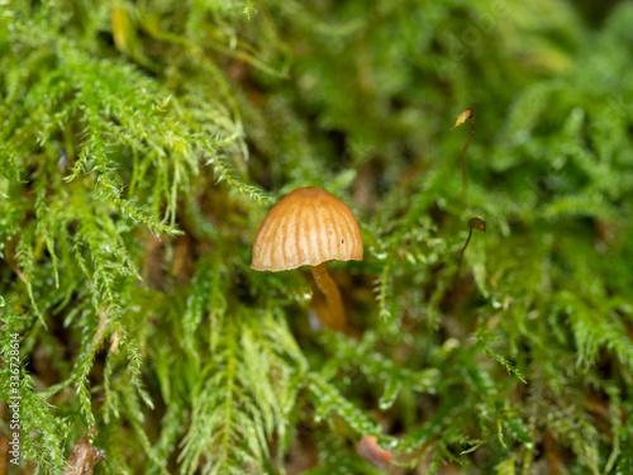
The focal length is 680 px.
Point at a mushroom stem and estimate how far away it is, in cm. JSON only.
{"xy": [329, 298], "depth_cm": 7.2}
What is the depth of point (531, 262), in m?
0.079
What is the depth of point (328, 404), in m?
0.072
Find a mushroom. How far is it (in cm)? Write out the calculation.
Pixel: (309, 242)
Endpoints: (286, 195), (346, 327)
Size in the image = sqrt((346 - 286)**2 + (327 - 195)**2) = 145 px
Actual size ~ 1.3 cm
Depth = focal length * actual size / size in the image = 680 * 1.3 / 145 = 6.1 cm
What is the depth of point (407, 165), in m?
0.096
